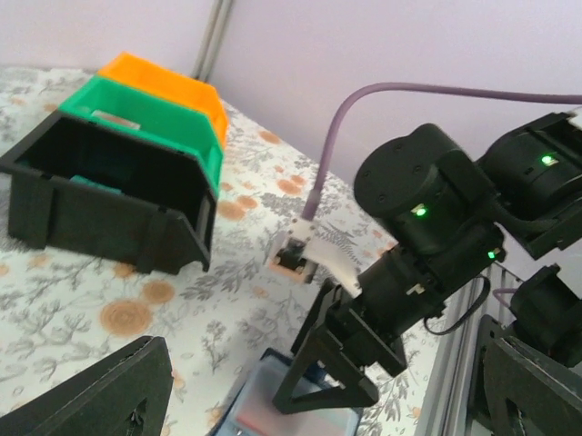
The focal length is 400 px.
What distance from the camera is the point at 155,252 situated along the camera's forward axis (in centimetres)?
37.1

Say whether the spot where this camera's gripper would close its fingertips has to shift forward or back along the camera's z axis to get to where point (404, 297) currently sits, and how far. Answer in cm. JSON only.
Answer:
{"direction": "forward", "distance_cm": 18.1}

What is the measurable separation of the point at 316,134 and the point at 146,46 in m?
0.363

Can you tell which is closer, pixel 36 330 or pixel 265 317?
pixel 36 330

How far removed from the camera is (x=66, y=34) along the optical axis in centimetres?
63.0

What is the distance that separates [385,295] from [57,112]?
0.358 m

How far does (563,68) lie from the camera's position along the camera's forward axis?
1.934 feet

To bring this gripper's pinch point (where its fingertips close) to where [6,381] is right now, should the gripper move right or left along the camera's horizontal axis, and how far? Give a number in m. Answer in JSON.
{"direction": "left", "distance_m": 0.196}

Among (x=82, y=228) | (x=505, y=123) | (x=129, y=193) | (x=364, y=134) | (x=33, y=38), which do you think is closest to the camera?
(x=82, y=228)

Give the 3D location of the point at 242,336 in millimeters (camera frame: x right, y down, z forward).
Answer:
(-45, 112, 375)

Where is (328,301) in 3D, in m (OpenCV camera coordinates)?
(0.030, 0.064, 0.304)

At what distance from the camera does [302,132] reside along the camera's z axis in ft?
2.760

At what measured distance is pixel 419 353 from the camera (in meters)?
0.451

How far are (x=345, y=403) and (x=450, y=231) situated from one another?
142 mm

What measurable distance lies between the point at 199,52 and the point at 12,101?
1.452 feet

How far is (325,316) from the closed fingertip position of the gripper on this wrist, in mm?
186

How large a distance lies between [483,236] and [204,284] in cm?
27.1

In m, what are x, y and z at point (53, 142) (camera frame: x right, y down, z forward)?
(-0.226, -0.072, 0.391)

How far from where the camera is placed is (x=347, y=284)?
300 mm

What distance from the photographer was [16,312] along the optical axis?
31.1cm

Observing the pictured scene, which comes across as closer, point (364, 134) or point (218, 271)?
point (218, 271)

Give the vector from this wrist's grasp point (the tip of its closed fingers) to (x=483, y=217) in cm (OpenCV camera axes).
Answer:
(11.7, -3.4, 15.3)

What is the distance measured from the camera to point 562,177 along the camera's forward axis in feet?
0.733

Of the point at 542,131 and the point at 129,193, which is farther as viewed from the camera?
the point at 129,193

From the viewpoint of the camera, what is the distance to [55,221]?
348 millimetres

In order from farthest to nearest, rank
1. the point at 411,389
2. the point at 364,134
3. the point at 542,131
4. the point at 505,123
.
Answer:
the point at 364,134 → the point at 505,123 → the point at 411,389 → the point at 542,131

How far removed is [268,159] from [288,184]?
0.077 meters
